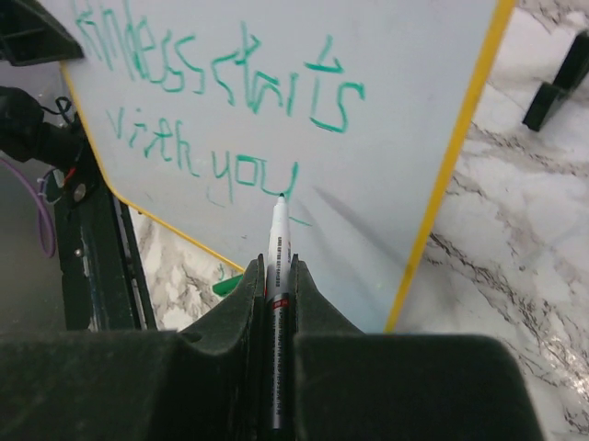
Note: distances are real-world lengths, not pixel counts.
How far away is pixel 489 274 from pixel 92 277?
494 millimetres

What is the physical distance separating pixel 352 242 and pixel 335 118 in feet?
0.270

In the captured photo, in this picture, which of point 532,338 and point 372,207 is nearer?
point 372,207

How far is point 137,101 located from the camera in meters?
0.291

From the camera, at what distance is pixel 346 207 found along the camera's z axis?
0.223m

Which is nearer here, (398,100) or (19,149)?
(398,100)

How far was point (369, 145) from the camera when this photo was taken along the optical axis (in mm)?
190

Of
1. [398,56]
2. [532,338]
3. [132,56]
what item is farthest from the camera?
[132,56]

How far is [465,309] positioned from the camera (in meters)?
0.265

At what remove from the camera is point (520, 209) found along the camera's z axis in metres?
0.264

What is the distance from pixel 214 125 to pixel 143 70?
7.3 cm

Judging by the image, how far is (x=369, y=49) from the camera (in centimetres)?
16.4

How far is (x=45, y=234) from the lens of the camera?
0.603 metres

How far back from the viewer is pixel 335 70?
0.586ft

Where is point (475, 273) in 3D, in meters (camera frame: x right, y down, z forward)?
(0.133, 0.038, 0.268)

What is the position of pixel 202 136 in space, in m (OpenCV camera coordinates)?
(-0.069, -0.063, 0.265)

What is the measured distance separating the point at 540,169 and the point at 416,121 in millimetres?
157

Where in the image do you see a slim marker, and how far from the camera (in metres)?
(278, 230), 0.168 metres
